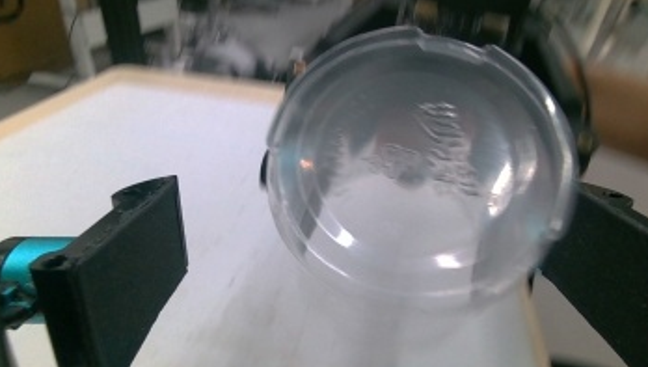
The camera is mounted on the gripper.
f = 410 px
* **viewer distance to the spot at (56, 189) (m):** 0.355
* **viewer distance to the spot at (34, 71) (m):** 2.142
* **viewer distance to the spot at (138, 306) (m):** 0.079
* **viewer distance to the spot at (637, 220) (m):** 0.076
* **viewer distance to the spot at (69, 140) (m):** 0.428
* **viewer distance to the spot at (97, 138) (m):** 0.435
